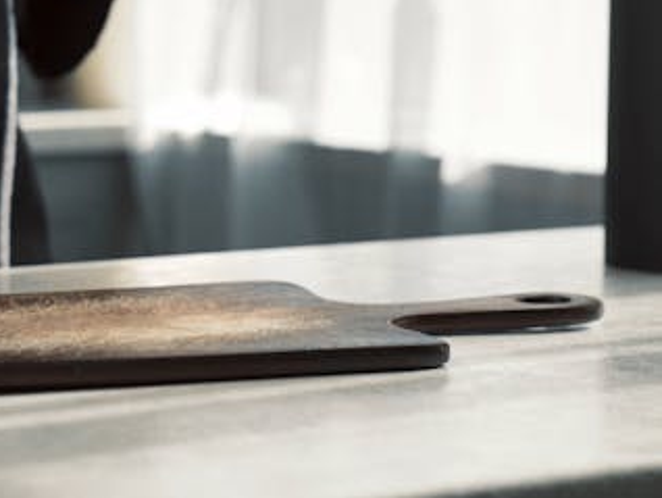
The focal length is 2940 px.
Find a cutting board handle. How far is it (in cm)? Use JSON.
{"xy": [500, 313], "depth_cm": 144.8}
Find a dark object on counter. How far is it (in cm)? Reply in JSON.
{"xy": [132, 334], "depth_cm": 138.4}
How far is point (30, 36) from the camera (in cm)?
216.9
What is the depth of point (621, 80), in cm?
169.0
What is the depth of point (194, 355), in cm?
132.9
